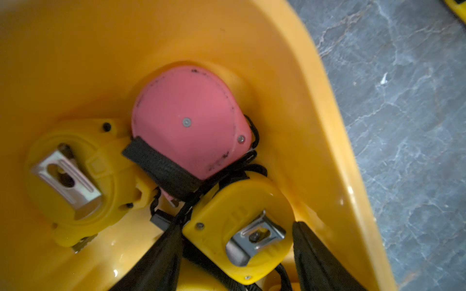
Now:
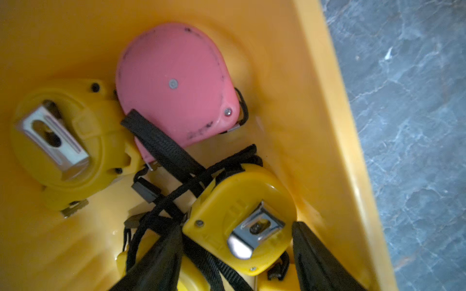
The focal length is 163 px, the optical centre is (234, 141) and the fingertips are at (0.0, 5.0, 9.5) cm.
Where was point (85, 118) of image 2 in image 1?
[98, 159]
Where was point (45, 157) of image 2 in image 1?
[59, 198]
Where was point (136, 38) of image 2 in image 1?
[147, 86]
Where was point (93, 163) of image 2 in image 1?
[105, 201]
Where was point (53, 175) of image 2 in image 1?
[66, 214]
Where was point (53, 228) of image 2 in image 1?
[62, 263]
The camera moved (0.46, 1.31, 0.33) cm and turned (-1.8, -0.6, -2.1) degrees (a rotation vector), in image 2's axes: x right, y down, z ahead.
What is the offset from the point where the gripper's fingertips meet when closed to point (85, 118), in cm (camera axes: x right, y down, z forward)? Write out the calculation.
Match in image 1: (98, 159)
Lens distortion: small, but non-square pixels can throw off triangulation
Depth ≈ 7.7 cm
Right of the camera = (x − centre x) × depth ÷ focal length = (85 − 234) × 7.7 ÷ 163 = -7.0 cm
Down from the camera = (y − centre y) × depth ÷ focal length = (118 − 141) × 7.7 ÷ 163 = -1.1 cm
Offset = (right, down, depth) − fingertips = (-7.0, -1.1, 7.7) − (0.0, 5.0, 9.5) = (-7.0, -6.1, -1.8) cm
Would closing now pinch that exact spot? no
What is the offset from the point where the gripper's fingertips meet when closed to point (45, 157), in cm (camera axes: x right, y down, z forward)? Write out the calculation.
Match in image 1: (59, 198)
Lens distortion: small
With the camera's turn undone = (59, 198) rotated by (1.8, 0.6, 2.1) degrees = (62, 185)
Disparity in y = 185 − 157 = 28 px
Pixels from centre = 185 − 141 = 44 px
Depth = (focal length × move down − pixels from centre × move ahead) ÷ disparity = (163 × 1.31 − 44 × 0.33) ÷ 28 = (213.53 − 14.52) ÷ 28 = 199.01 ÷ 28 = 7.1 cm
Right of the camera = (x − centre x) × depth ÷ focal length = (45 − 234) × 7.1 ÷ 163 = -8.2 cm
Down from the camera = (y − centre y) × depth ÷ focal length = (157 − 141) × 7.1 ÷ 163 = 0.7 cm
Offset = (right, down, depth) − fingertips = (-8.2, 0.7, 7.1) − (0.0, 5.0, 9.5) = (-8.2, -4.3, -2.4) cm
Would closing now pinch that exact spot? no
